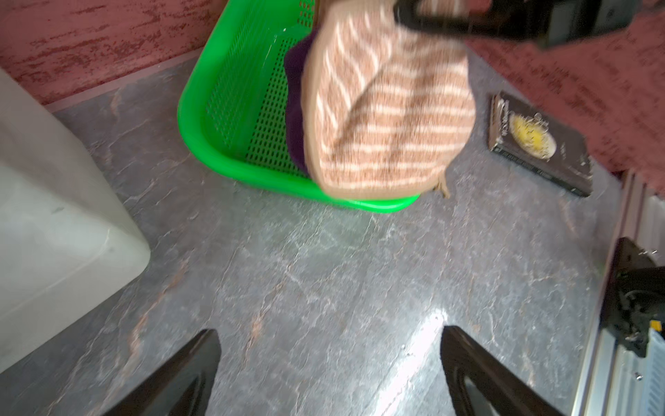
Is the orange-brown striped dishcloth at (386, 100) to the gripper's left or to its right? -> right
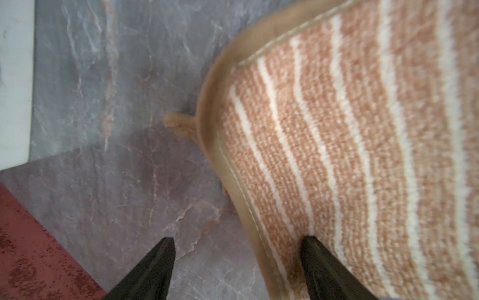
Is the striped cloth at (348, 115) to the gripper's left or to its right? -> right
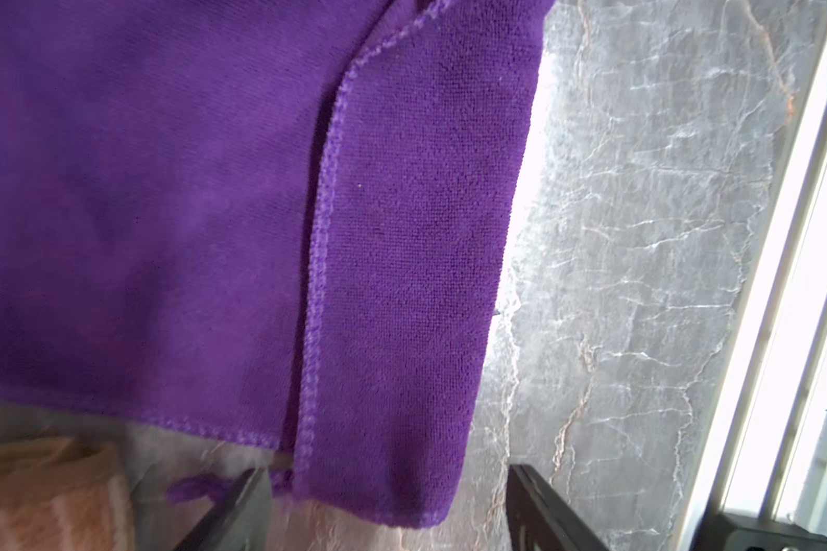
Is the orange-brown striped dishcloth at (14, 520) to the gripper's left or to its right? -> left
